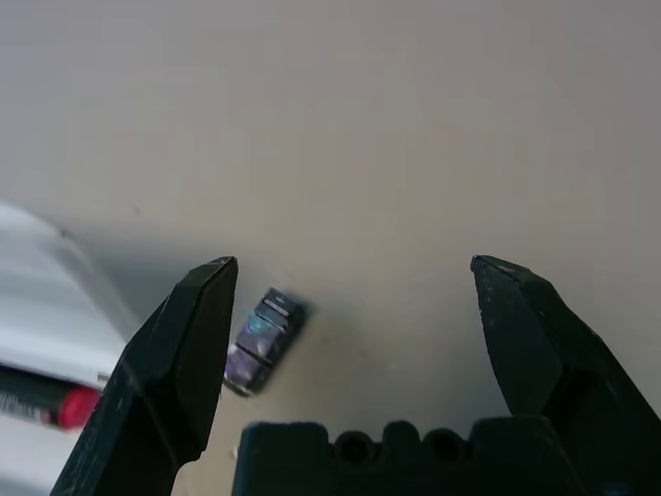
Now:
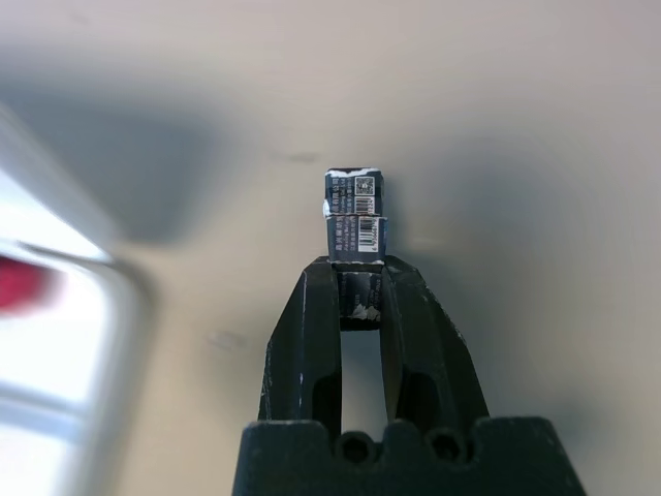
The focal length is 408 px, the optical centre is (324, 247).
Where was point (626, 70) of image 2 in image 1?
[523, 233]
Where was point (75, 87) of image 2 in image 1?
[142, 254]
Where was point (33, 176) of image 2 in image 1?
[104, 316]
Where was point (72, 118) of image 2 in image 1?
[137, 275]
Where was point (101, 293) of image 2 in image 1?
hidden
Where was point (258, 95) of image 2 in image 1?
[267, 257]
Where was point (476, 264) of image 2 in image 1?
[428, 377]
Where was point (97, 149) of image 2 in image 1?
[151, 296]
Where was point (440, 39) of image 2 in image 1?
[392, 216]
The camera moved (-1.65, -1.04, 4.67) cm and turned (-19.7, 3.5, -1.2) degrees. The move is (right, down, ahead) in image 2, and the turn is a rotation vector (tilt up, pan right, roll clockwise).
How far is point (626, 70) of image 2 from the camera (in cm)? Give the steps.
Same point in image 1: (523, 233)
Lens distortion: small
With the camera's turn undone = (523, 233) rotated by (19.7, -3.5, 1.2) degrees = (508, 92)
Parallax in x = 508 - 626 = -118 px
Pixels from centre = 508 - 324 = 184 px
Depth = (focal length * move right - pixels from centre * move ahead) / parallax = (408 * (-1.65) - 184 * 4.67) / (-118) = (-673.2 - 859.28) / (-118) = -1532.48 / (-118) = 13.0 cm
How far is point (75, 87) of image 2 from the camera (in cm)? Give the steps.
Same point in image 1: (142, 254)
Lens distortion: small
With the camera's turn undone = (142, 254) rotated by (19.7, -3.5, 1.2) degrees = (101, 102)
Parallax in x = 101 - 75 = 26 px
Pixels from centre = 101 - 324 = -223 px
Depth = (focal length * move right - pixels from centre * move ahead) / parallax = (408 * (-1.65) - (-223) * 4.67) / 26 = (-673.2 - (-1041.41)) / 26 = 368.21 / 26 = 14.2 cm
